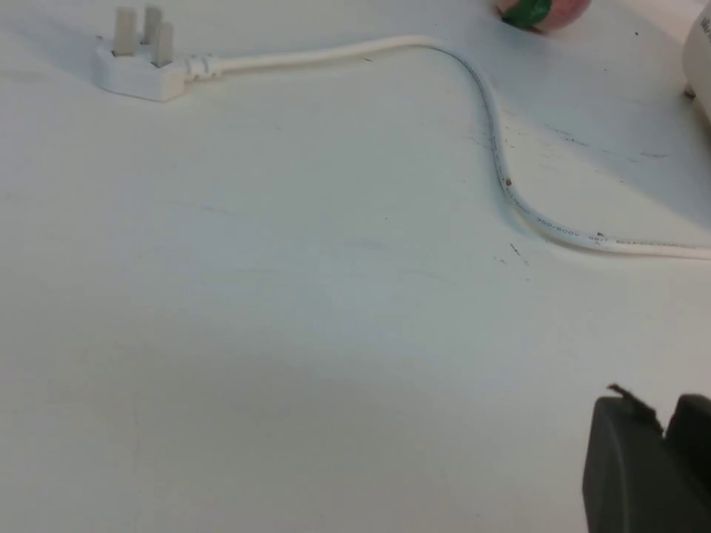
Operator: For this image, determine the depth of the spot at pixel column 61, row 364.
Robot: approx. 216 millimetres
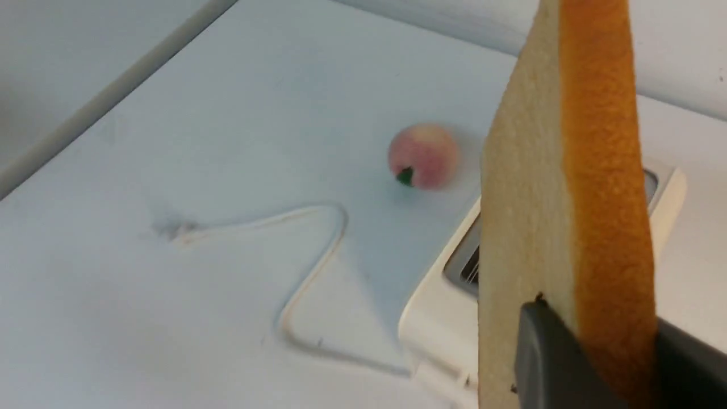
Operator: For this image, determine the depth of the spot at pixel column 307, row 170.
Robot: approx. 661 millimetres
